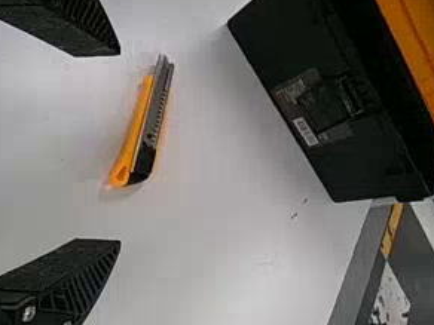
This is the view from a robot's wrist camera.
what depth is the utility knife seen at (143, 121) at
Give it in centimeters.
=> The utility knife seen at (143, 121) lies at roughly 30.6cm from the camera.
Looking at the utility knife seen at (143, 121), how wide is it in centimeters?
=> The utility knife seen at (143, 121) is approximately 2.9cm in width.
